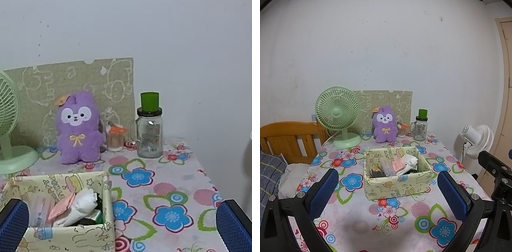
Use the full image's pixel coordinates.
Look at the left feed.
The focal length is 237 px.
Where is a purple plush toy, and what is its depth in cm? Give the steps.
Location: (78, 131)
Edge pixels: (56, 128), (99, 125)
Span in pixels = sqrt((99 - 56)**2 + (128 - 125)**2) = 43 px
Physical span ~ 13.0 cm
Depth = focal length * physical span / span in pixels = 237 * 13.0 / 43 = 71.7 cm
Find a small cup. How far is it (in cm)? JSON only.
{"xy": [115, 137], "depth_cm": 72.2}
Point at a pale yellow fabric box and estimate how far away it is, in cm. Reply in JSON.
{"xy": [66, 246], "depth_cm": 30.5}
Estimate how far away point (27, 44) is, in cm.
68.3
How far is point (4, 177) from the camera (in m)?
0.615
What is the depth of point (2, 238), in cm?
8.1
